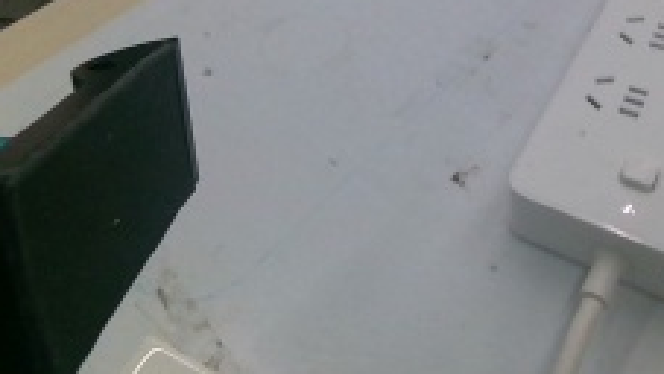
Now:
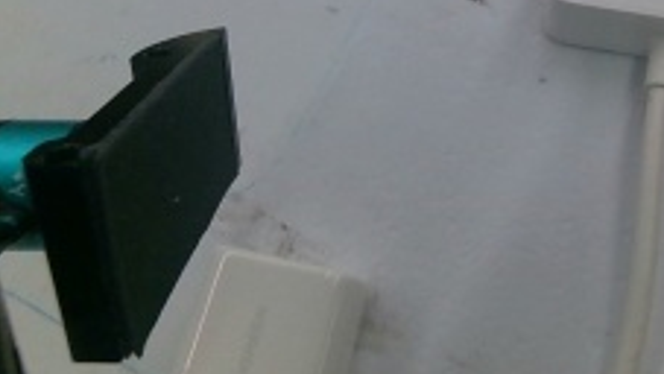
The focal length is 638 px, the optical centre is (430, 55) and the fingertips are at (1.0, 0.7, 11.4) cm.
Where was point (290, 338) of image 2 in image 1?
out of view
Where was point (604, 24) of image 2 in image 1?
[555, 226]
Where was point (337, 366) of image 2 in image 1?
out of view
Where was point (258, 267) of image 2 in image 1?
[179, 368]
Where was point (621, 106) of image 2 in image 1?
[559, 311]
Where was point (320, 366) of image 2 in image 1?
out of view
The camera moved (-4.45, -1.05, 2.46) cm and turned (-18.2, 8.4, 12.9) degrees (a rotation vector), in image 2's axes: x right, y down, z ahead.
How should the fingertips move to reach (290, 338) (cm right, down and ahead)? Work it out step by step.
In image 1: out of view, so can't triangulate
Depth by eye ~ 18.0 cm
Right of the camera = (x - centre x) * depth / focal length = (290 - 430) * 18.0 / 638 = -3.9 cm
Down from the camera = (y - centre y) * depth / focal length = (338 - 55) * 18.0 / 638 = 8.0 cm
From the fingertips = (right, down, depth) - fingertips = (-3.9, 8.0, 18.0) - (1.0, 0.7, 11.4) = (-4.9, 7.3, 6.6) cm
Would closing now pinch that exact spot? no
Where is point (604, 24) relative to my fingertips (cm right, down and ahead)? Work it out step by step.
In image 1: (555, 226)
Lens distortion: small
With the camera's turn undone = (555, 226) rotated by (18.2, -8.4, -12.9) degrees = (469, -1)
Disparity in x = 469 - 604 = -135 px
Pixels from centre = 469 - 430 = 39 px
Depth = (focal length * move right - pixels from centre * move ahead) / disparity = (638 * (-4.45) - 39 * 2.46) / (-135) = (-2839.1 - 95.94) / (-135) = -2935.04 / (-135) = 21.7 cm
Right of the camera = (x - centre x) * depth / focal length = (604 - 430) * 21.7 / 638 = 5.9 cm
Down from the camera = (y - centre y) * depth / focal length = (24 - 55) * 21.7 / 638 = -1.1 cm
From the fingertips = (right, down, depth) - fingertips = (5.9, -1.1, 21.7) - (1.0, 0.7, 11.4) = (4.9, -1.8, 10.3) cm
Would closing now pinch that exact spot? no
